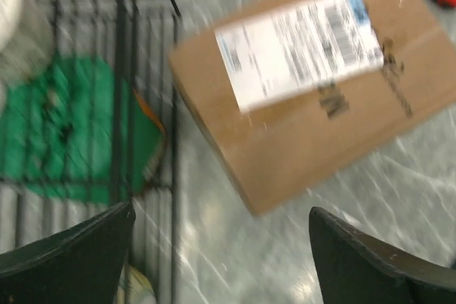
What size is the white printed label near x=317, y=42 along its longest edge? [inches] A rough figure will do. 5 inches
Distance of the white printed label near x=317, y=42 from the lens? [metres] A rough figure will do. 0.27 metres
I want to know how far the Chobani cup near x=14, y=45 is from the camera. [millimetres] 207 millimetres
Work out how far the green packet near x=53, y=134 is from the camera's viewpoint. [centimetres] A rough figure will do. 26 centimetres
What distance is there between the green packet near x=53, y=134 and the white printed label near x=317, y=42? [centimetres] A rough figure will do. 24 centimetres
